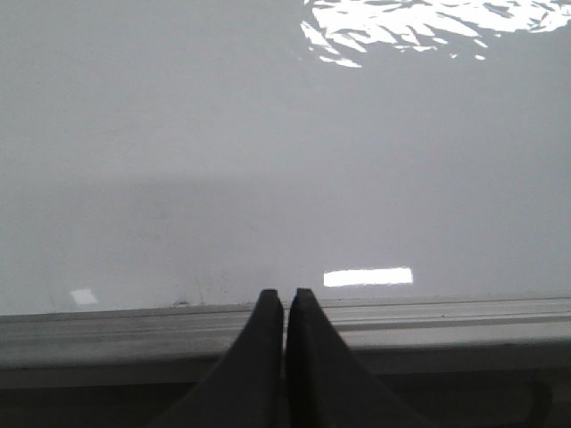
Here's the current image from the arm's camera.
[request] Depth estimate for the spot at column 211, row 388, please. Use mm. No need to be exact.
[reply] It's 70 mm away.
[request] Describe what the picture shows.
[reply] A dark, pointed gripper is seen at the bottom in front of a plain pale surface with a greyish ledge along its lower edge and bright patches of light.
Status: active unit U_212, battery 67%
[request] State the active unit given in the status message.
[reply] U_212
[request] Give me the range from the camera to the spot at column 380, row 201. Use mm. No need to be exact.
[reply] Estimated at 188 mm.
[request] How far is the point seen at column 135, row 325 from where the picture was taken, in mm? No need to be exact.
[reply] It's 173 mm away.
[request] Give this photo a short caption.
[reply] Plain white surface with dark gripper
[request] Depth of the spot at column 220, row 65 from the viewer, in mm? No need to be exact.
[reply] About 199 mm.
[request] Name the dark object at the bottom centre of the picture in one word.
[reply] Gripper
